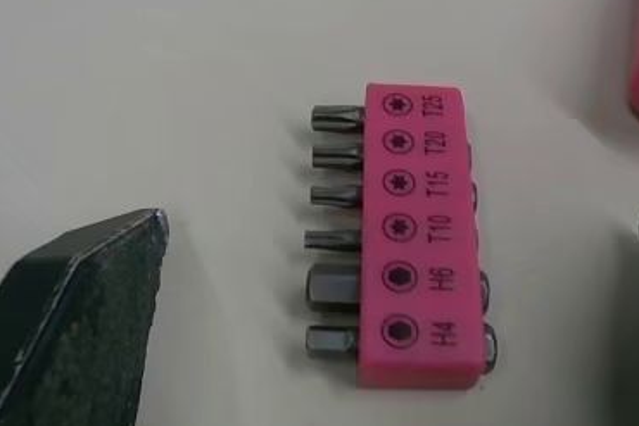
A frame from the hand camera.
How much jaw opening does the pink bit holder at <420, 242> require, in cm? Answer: Best guess: 2.5 centimeters.
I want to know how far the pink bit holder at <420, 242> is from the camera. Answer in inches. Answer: 3.6 inches from the camera.
